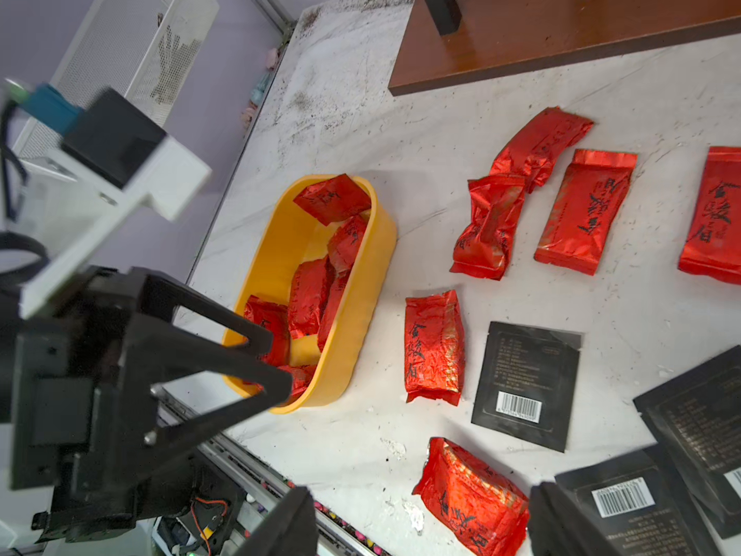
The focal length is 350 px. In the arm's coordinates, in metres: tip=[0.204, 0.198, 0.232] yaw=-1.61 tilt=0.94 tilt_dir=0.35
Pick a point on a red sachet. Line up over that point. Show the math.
Red sachet: pixel (472, 498)
Spot straight below the gripper: (550, 472)
Gap right in the picture ≈ -0.057 m
Gap up in the picture ≈ -0.017 m
Picture right, in the arm's axes = (cos(yaw), sin(yaw)) = (cos(-1.61), sin(-1.61)) = (-0.039, -0.999)
Picture up, in the arm's axes = (-sin(yaw), cos(yaw)) = (0.999, -0.039)
Move = gap right × picture right + gap up × picture up = -0.057 × (-0.039, -0.999) + (-0.017) × (0.999, -0.039) = (-0.015, 0.058) m
Goal = tip + move = (0.204, 0.198) + (-0.015, 0.058) = (0.189, 0.256) m
Length of the move = √((-0.015)² + 0.058²) = 0.060 m
Lined up to begin with (within 0.02 m)? 0.060 ≥ 0.02, so no
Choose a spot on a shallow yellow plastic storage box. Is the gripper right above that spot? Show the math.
Shallow yellow plastic storage box: pixel (296, 238)
Spot straight below the gripper: (550, 472)
Gap right in the picture ≈ -0.278 m
Gap up in the picture ≈ 0.253 m
Picture right, in the arm's axes = (cos(yaw), sin(yaw)) = (cos(-1.61), sin(-1.61)) = (-0.039, -0.999)
Picture up, in the arm's axes = (-sin(yaw), cos(yaw)) = (0.999, -0.039)
Move = gap right × picture right + gap up × picture up = -0.278 × (-0.039, -0.999) + 0.253 × (0.999, -0.039) = (0.264, 0.268) m
Goal = tip + move = (0.204, 0.198) + (0.264, 0.268) = (0.468, 0.466) m
Length of the move = √(0.264² + 0.268²) = 0.376 m
Lined up (within 0.02 m)? 0.376 ≥ 0.02, so no
